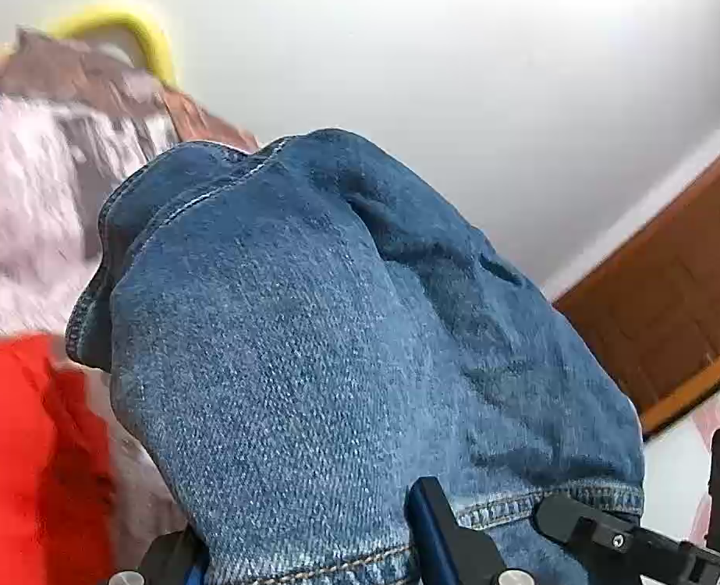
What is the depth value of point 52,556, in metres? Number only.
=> 0.20
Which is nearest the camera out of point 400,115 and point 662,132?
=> point 400,115
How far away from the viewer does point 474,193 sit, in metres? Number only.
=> 1.80
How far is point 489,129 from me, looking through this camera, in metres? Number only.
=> 1.59
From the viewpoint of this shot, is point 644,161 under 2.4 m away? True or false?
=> True
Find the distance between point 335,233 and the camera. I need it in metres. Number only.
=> 0.14
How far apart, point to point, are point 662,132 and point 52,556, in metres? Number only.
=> 2.33
